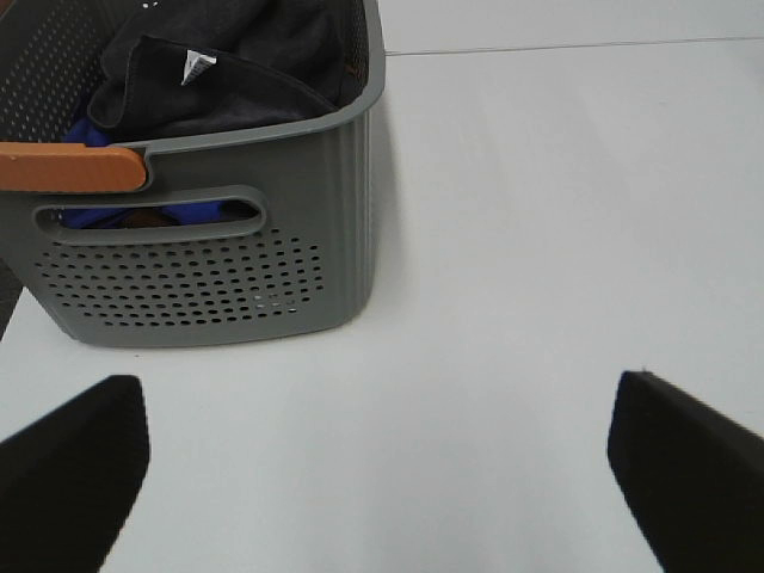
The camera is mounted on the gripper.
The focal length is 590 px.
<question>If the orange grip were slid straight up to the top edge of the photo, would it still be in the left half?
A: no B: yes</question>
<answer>B</answer>
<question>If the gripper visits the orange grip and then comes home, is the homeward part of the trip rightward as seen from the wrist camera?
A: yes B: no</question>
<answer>A</answer>
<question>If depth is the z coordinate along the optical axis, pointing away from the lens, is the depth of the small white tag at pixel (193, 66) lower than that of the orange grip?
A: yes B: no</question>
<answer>B</answer>
